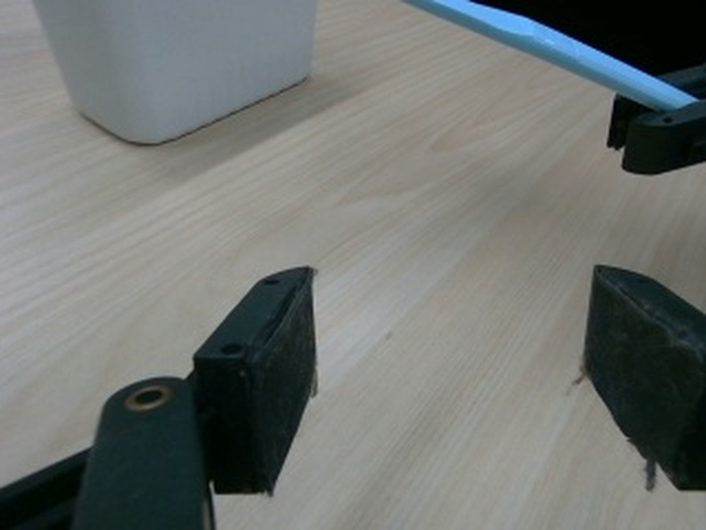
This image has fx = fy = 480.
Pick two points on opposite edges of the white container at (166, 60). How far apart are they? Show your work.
Actual size ≈ 14.0 cm
Opposite edges: (60, 71), (309, 71)
Apparent size = 309 − 60 = 249 px
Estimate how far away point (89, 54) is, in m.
0.22
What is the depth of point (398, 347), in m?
0.20
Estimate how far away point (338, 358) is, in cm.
19.5
